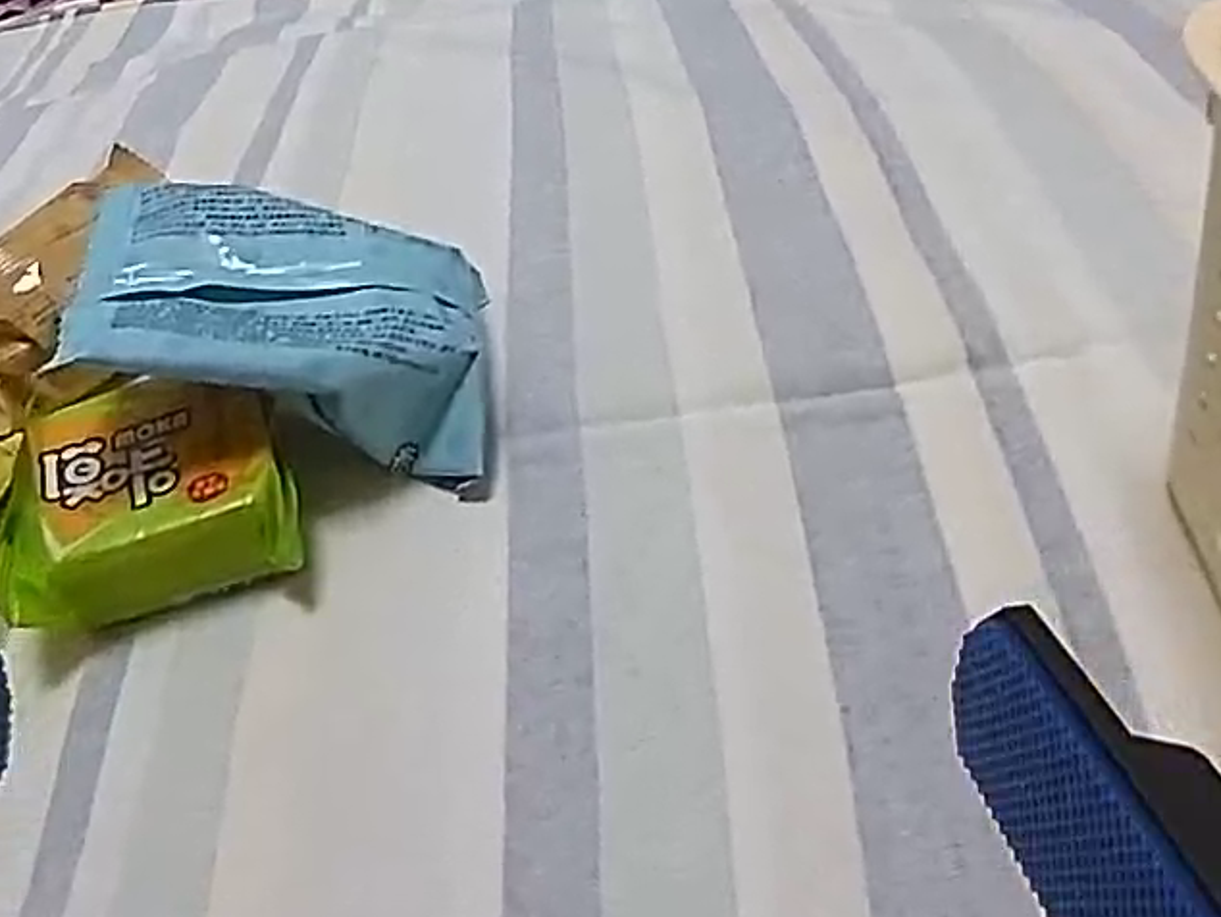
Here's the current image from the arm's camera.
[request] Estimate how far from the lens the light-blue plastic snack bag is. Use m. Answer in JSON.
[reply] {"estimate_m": 0.273}
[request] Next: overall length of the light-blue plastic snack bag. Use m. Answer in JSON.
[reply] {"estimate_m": 0.103}
